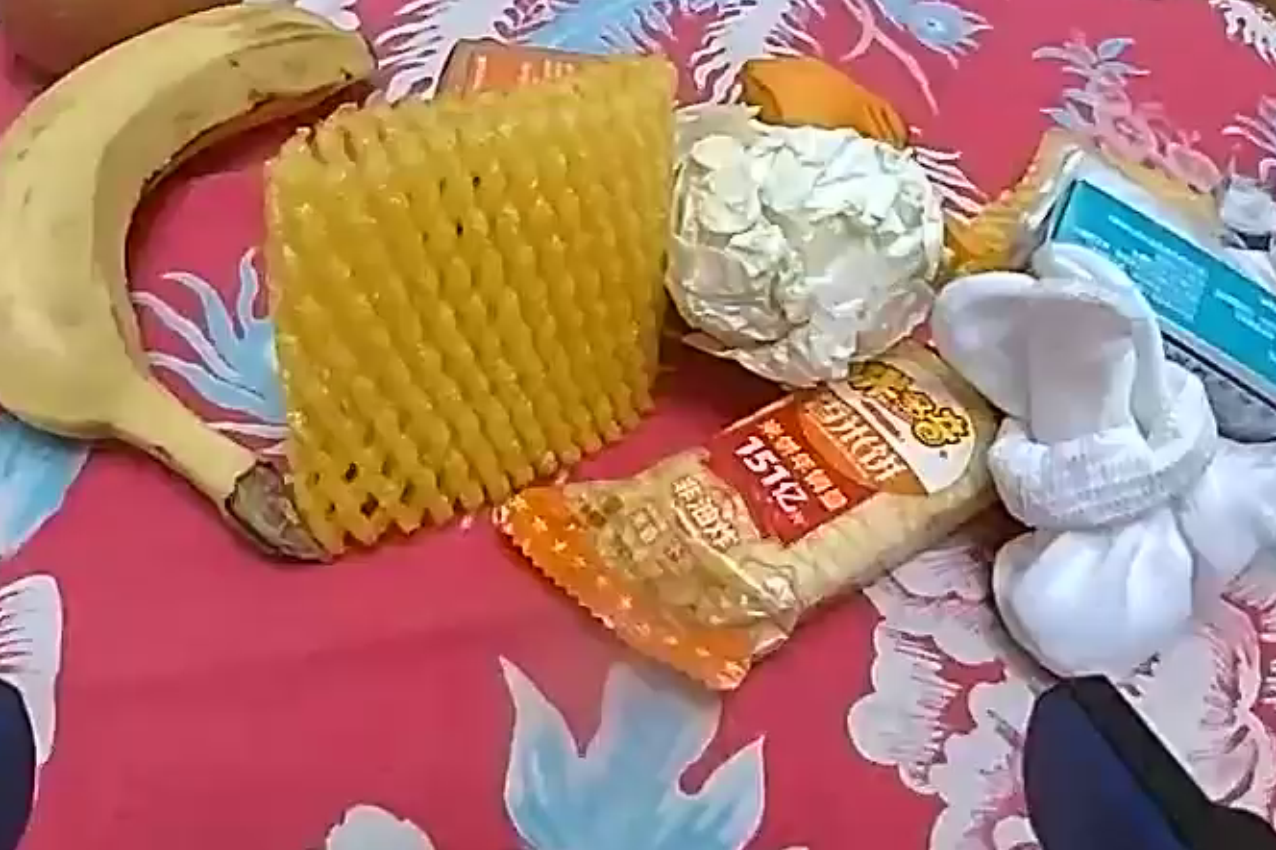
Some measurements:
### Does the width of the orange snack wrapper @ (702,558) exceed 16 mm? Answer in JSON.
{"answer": true}

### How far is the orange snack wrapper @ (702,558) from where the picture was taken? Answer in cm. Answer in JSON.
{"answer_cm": 20.1}

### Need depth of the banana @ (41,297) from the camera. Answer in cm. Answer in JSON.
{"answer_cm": 21.7}

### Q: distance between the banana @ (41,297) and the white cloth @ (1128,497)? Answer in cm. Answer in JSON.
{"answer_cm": 20.7}

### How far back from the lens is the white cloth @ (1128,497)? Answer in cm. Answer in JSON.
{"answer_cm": 19.2}

